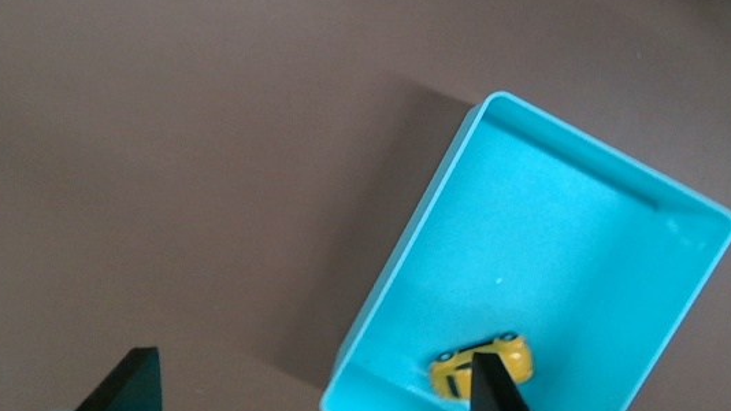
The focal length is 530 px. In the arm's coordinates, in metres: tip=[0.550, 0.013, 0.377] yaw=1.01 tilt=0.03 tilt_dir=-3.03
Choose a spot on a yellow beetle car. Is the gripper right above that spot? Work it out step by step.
Yellow beetle car: pixel (451, 370)
Where the gripper would land: (349, 195)
Error right in the image ≈ 0.101 m
Error up in the image ≈ -0.175 m
Image right, in the arm's axes = (cos(yaw), sin(yaw)) = (cos(1.01), sin(1.01)) = (0.532, 0.847)
Image up, in the arm's axes = (-sin(yaw), cos(yaw)) = (-0.847, 0.532)
Move = error right × image right + error up × image up = 0.101 × (0.532, 0.847) + (-0.175) × (-0.847, 0.532) = (0.202, -0.008) m
Target = tip + move = (0.550, 0.013) + (0.202, -0.008) = (0.752, 0.005) m
Length of the move = √(0.202² + (-0.008)²) = 0.202 m
Lined up (within 0.02 m)? 0.202 ≥ 0.02, so no
